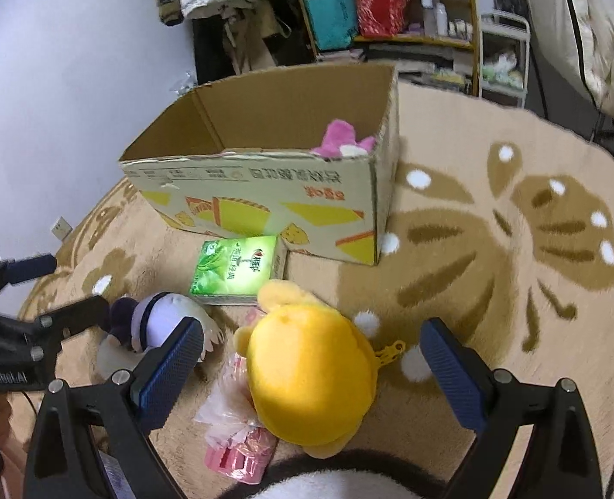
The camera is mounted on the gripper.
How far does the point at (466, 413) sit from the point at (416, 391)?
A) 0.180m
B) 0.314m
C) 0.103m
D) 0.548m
C) 0.103m
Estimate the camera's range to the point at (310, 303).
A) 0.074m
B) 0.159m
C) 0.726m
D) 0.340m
B) 0.159m
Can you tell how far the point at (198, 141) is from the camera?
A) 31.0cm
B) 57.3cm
A) 31.0cm
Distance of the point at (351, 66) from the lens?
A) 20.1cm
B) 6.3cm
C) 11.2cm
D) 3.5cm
A) 20.1cm
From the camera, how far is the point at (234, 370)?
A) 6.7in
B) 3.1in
A) 6.7in
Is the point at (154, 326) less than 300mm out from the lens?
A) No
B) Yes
B) Yes
